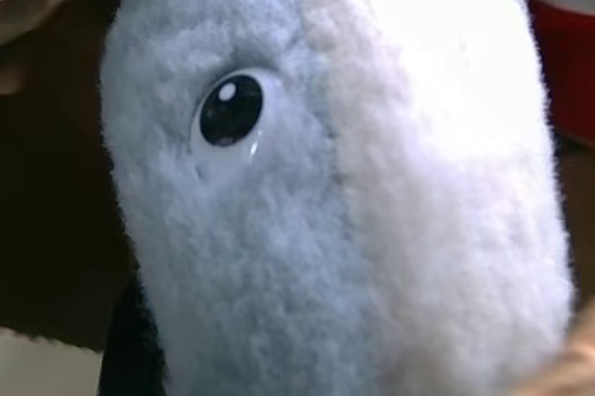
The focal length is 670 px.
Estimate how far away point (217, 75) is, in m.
0.060
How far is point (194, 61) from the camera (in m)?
0.061
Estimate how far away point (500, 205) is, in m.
0.054
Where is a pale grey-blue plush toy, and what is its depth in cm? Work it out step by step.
Position in the image: (328, 134)
Opposite edges: (126, 223), (544, 119)
Size in pixels = √((544 − 126)² + (223 − 119)²) = 431 px
Real size ≈ 3.9 cm
Depth = focal length × real size ÷ size in pixels = 670 × 3.9 ÷ 431 = 6.1 cm
